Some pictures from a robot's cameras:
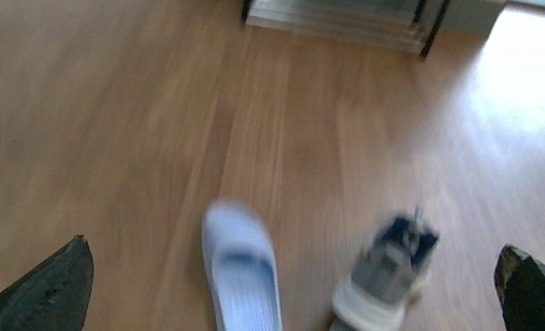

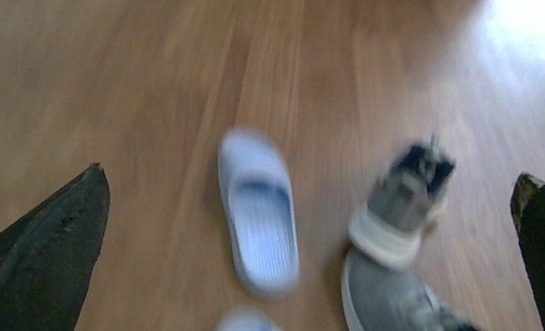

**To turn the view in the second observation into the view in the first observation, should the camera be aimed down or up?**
up

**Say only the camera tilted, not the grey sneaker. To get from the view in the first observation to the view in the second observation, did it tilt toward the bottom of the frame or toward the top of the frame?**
toward the bottom of the frame

